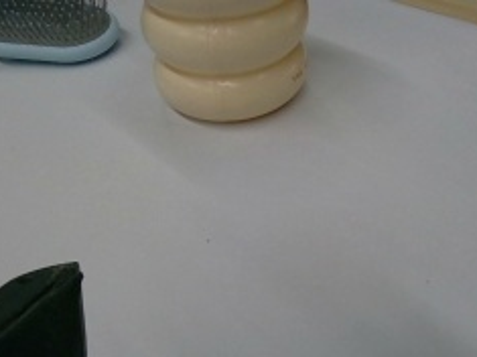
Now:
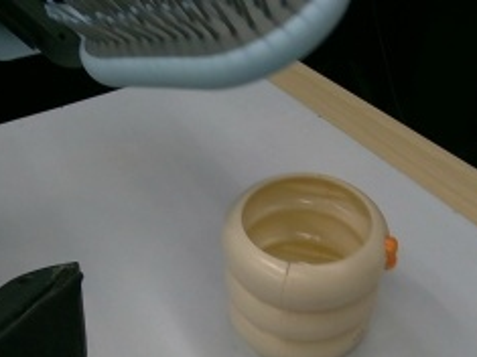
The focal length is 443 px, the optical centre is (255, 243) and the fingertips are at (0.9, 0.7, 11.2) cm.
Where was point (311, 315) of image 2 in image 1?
[242, 21]
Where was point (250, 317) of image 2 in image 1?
[173, 62]
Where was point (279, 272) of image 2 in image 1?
out of view
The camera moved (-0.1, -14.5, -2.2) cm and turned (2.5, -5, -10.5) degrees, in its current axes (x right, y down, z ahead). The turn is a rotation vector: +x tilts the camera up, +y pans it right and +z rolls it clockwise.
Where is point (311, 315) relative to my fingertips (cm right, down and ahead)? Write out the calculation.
Match in image 1: (242, 21)
Lens distortion: small
With the camera's turn undone = (242, 21) rotated by (-2.5, 5, 10.5) degrees = (319, 48)
Disparity in y = 48 − 315 = -267 px
Pixels from centre = 48 − 243 = -195 px
Depth = (focal length × move down − pixels from centre × move ahead) / disparity = (443 × (-14.5) − (-195) × (-2.2)) / (-267) = (-6423.5 − 429) / (-267) = -6852.5 / (-267) = 25.7 cm
Right of the camera = (x − centre x) × depth / focal length = (311 − 255) × 25.7 / 443 = 3.2 cm
Down from the camera = (y − centre y) × depth / focal length = (315 − 243) × 25.7 / 443 = 4.2 cm
Offset = (right, down, depth) − fingertips = (3.2, 4.2, 25.7) − (0.9, 0.7, 11.2) = (2.3, 3.5, 14.5) cm
Between the fingers? no
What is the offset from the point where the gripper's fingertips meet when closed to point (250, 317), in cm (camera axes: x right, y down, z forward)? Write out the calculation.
Match in image 1: (173, 62)
Lens distortion: small
With the camera's turn undone = (173, 62) rotated by (-2.5, 5, 10.5) degrees = (245, 78)
Disparity in y = 78 − 317 = -239 px
Pixels from centre = 78 − 243 = -165 px
Depth = (focal length × move down − pixels from centre × move ahead) / disparity = (443 × (-14.5) − (-165) × (-2.2)) / (-239) = (-6423.5 − 363) / (-239) = -6786.5 / (-239) = 28.4 cm
Right of the camera = (x − centre x) × depth / focal length = (250 − 255) × 28.4 / 443 = -0.3 cm
Down from the camera = (y − centre y) × depth / focal length = (317 − 243) × 28.4 / 443 = 4.7 cm
Offset = (right, down, depth) − fingertips = (-0.3, 4.7, 28.4) − (0.9, 0.7, 11.2) = (-1.2, 4.0, 17.2) cm
Between the fingers? no
